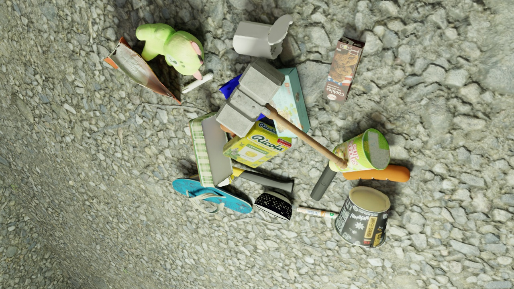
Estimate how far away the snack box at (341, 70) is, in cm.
81.1
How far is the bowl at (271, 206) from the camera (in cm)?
113.1
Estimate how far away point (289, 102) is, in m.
0.893
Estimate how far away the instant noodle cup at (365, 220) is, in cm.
95.4
